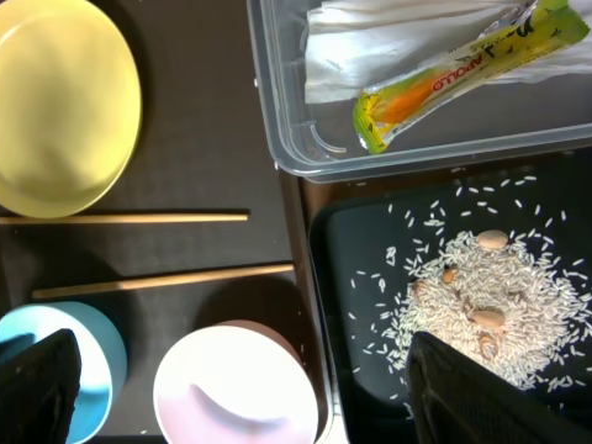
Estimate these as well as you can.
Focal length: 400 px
| forward gap from the gripper tips along the gripper's pointing direction to the black tray near (582, 185) | 17.5 cm |
| sideways move to the black tray near (582, 185) | right by 22.5 cm |
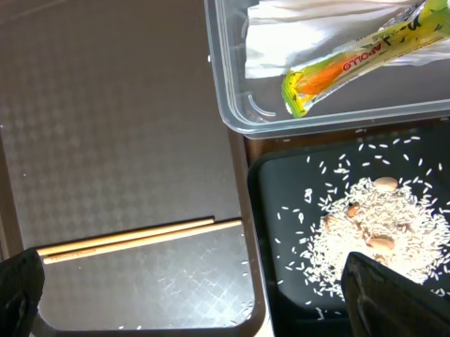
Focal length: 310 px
| forward gap from the gripper tips along the gripper's pointing direction to the snack wrapper near (431, 24) | 17.9 cm |
| sideways move to the snack wrapper near (431, 24) | right by 18.1 cm |
